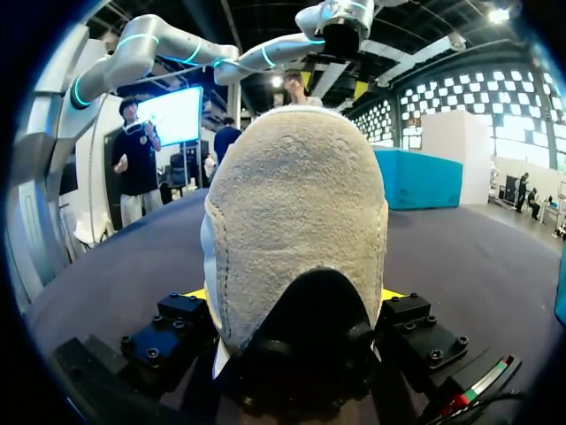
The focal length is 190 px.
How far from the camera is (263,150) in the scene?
2.23 inches

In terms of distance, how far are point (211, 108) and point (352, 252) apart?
6327mm

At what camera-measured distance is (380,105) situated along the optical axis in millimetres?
5576

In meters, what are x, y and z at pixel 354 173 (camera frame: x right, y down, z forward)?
(0.020, -0.015, 0.059)

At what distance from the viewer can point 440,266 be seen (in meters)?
0.162

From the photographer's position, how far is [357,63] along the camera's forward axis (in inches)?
158.80

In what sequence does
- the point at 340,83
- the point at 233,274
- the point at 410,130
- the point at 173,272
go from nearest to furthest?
the point at 233,274
the point at 173,272
the point at 410,130
the point at 340,83

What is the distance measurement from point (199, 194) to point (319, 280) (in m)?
0.748

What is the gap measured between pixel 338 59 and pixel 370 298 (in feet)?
1.386

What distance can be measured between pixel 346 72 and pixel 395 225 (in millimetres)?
6631

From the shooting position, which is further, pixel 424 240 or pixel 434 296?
pixel 424 240

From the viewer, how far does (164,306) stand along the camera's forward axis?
62 mm

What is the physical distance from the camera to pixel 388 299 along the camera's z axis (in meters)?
0.076

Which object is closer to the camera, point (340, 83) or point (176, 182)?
point (176, 182)

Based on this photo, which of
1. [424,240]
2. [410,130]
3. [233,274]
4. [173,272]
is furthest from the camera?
[410,130]

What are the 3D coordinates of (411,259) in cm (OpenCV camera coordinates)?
(13.8, 5.0, 18.7)

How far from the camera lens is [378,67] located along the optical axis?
4002 mm

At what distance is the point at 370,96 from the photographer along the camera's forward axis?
5564mm

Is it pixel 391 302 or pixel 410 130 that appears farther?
pixel 410 130

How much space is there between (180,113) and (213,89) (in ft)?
13.741

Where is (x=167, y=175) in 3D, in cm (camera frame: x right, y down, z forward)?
(-256.4, -83.8, 303.5)

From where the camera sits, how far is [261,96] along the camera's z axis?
5.620 meters

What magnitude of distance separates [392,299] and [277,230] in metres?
0.066
